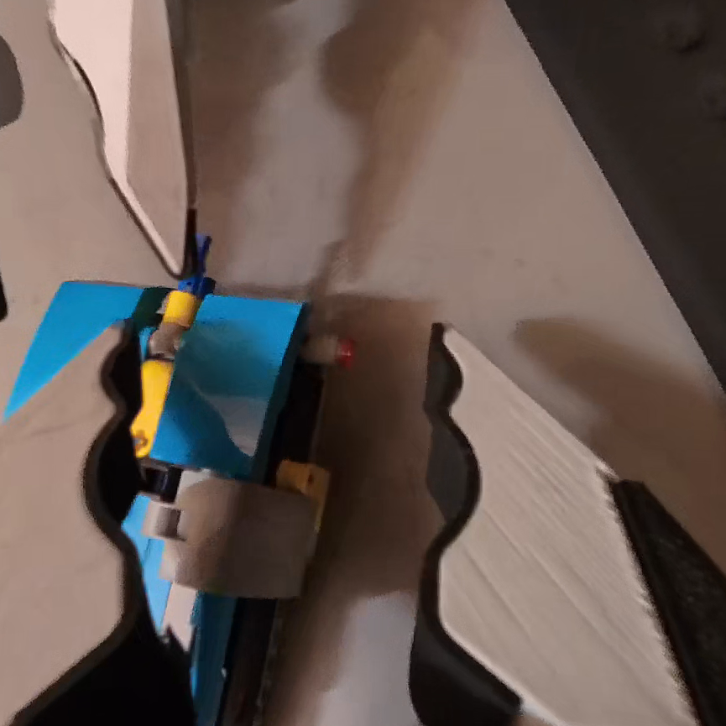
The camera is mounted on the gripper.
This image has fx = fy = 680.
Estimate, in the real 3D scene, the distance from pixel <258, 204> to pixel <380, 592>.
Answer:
4.9 inches
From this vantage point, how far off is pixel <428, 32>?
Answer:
8.7 inches
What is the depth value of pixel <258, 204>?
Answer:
8.5 inches
